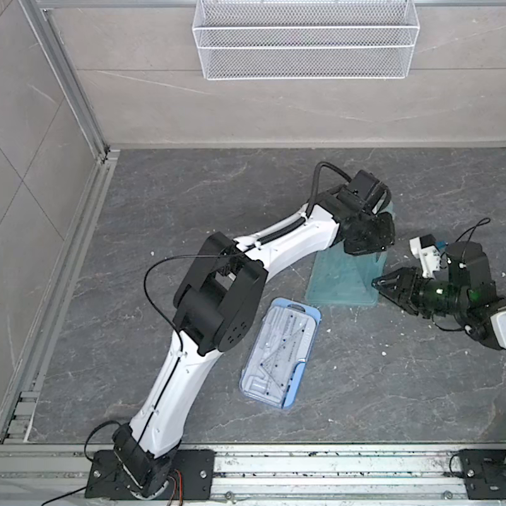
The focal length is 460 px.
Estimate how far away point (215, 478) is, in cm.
75.7
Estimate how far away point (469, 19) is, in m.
0.99
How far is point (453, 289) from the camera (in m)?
0.78
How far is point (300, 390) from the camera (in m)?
0.84
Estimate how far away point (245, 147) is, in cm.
124.6
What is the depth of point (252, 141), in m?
1.27
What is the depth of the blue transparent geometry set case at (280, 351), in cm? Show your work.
Actual size ≈ 20.2 cm
Opposite edges: (260, 402), (299, 300)
Size in pixels = sqrt((299 - 260)^2 + (402 - 300)^2) = 109 px
Depth = focal length * actual size / size in pixels = 460 * 20.2 / 109 = 85.2 cm
